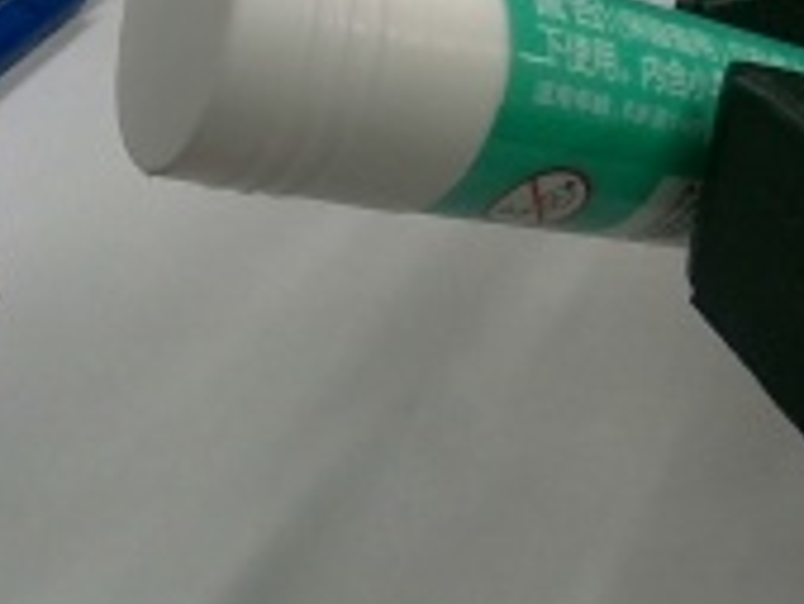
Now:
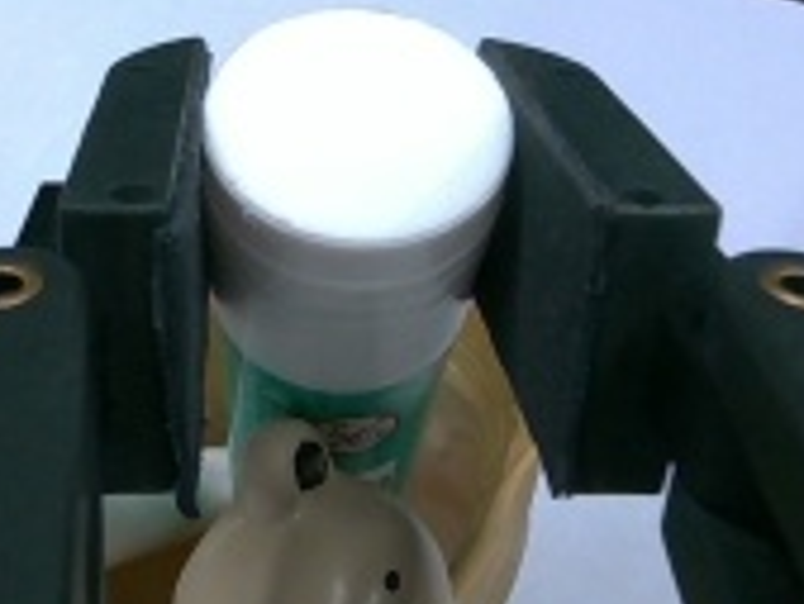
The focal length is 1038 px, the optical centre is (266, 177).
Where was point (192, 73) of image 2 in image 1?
on the gripper
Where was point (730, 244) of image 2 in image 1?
out of view
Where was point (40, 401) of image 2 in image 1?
on the gripper
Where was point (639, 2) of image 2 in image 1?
out of view
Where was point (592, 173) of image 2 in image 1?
on the gripper
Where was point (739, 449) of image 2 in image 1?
on the gripper
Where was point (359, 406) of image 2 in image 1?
on the gripper
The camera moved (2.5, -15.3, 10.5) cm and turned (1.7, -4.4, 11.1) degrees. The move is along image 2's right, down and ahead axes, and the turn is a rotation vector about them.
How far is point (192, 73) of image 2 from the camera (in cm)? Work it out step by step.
Match in image 1: it moves with the camera, so can't triangulate
Depth ≈ 10.4 cm
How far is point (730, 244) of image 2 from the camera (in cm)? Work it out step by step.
Match in image 1: out of view, so can't triangulate
Depth ≈ 26.8 cm
